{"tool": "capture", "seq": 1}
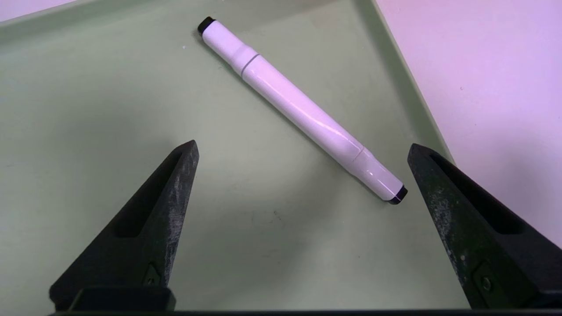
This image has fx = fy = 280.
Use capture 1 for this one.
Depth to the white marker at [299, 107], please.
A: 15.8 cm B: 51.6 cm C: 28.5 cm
A
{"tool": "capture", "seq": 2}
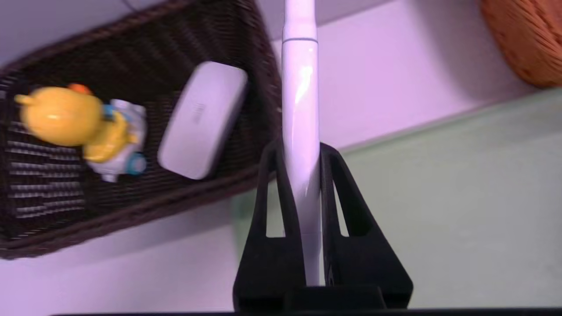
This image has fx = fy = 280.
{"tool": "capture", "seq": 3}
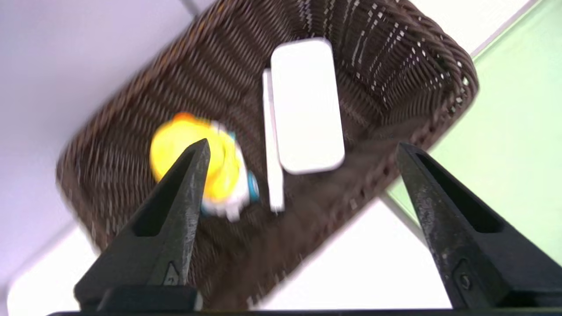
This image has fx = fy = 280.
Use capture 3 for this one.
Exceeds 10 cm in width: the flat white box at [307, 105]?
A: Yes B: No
B
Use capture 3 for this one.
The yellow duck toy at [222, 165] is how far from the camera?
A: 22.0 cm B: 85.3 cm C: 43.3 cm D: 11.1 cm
A
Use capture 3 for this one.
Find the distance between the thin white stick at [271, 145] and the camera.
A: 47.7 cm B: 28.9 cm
B
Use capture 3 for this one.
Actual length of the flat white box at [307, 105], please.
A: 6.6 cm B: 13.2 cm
B
